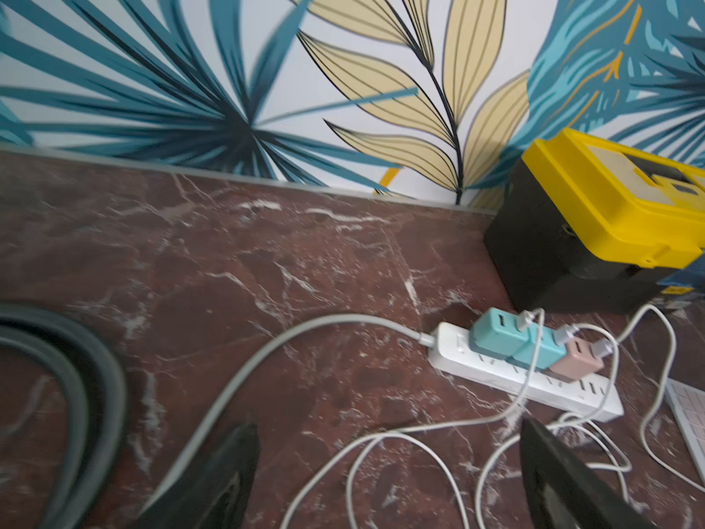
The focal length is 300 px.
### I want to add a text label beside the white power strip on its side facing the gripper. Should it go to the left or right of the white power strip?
Left.

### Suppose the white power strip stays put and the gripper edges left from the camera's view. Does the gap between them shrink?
No.

